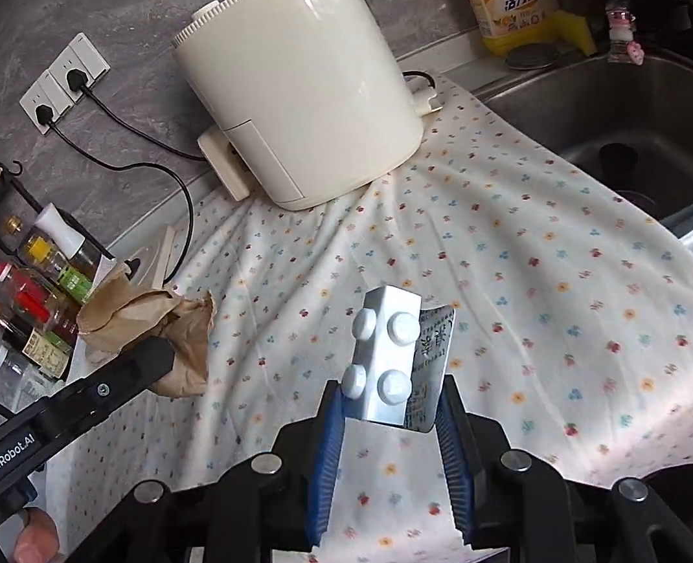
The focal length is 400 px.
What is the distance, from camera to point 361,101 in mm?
368

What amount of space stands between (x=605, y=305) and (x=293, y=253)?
31.0 centimetres

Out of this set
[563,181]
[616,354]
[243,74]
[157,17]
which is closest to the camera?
[616,354]

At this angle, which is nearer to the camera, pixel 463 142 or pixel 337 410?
pixel 337 410

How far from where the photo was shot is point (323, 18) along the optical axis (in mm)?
308

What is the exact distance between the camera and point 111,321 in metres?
0.154

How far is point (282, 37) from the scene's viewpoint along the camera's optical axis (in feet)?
1.023

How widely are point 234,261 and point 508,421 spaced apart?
0.362m

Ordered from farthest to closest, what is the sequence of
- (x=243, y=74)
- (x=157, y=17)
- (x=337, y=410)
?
(x=157, y=17) > (x=243, y=74) > (x=337, y=410)

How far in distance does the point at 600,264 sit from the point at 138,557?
11.01 inches

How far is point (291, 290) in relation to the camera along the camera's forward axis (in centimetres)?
38.4

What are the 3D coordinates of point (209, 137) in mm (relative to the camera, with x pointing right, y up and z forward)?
(-178, 182, 465)

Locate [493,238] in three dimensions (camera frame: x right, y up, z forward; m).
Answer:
(0.116, 0.034, 0.299)

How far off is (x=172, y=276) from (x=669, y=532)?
57.8 centimetres

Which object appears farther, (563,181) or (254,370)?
(254,370)

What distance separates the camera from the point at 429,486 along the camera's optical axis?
0.206 m

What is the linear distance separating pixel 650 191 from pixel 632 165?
48 millimetres

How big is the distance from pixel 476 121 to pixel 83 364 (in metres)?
0.654

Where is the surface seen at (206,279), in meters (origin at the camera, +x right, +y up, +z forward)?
(-0.180, 0.002, 0.488)

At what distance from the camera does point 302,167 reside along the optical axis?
0.407m

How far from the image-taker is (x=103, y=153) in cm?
57.0

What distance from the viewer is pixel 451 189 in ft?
1.187

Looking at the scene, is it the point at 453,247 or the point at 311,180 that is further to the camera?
the point at 311,180
